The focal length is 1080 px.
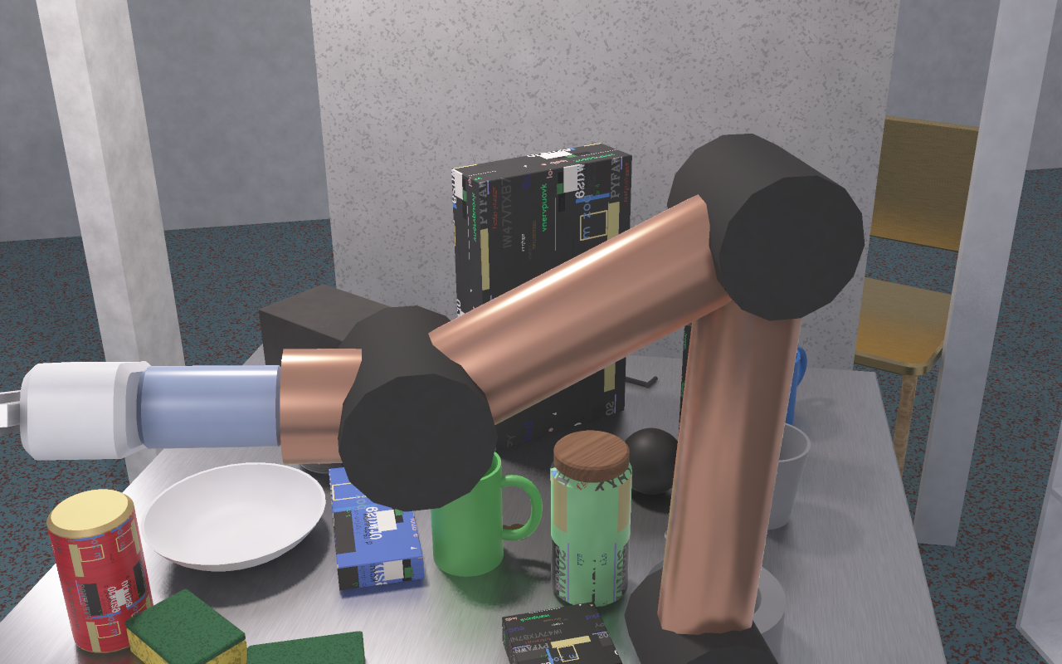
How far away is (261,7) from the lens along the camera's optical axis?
4.066 m

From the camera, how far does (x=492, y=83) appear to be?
5.087 feet

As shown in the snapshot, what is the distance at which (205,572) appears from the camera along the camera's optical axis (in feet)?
3.240

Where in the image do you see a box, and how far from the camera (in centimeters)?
[372, 539], 98.9 centimeters

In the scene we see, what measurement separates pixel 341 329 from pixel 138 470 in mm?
1437

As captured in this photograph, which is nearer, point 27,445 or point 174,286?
point 27,445

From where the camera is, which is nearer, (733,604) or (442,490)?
(442,490)

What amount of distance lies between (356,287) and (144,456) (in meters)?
1.012

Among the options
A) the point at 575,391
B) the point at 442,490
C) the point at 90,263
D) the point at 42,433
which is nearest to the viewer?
the point at 42,433

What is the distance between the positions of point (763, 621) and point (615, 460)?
171mm

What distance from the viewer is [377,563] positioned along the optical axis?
3.142 ft

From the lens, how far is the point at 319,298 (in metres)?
1.341

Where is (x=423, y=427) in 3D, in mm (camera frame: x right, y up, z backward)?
(-56, -50, -566)

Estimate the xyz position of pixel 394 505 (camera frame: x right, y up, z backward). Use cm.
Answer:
(-7.3, -9.4, -58.2)

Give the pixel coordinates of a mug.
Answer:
(479,524)

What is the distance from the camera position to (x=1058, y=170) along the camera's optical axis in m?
4.981

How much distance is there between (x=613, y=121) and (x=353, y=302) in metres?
0.479

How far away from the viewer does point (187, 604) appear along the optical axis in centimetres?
89.6

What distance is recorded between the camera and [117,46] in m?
2.189
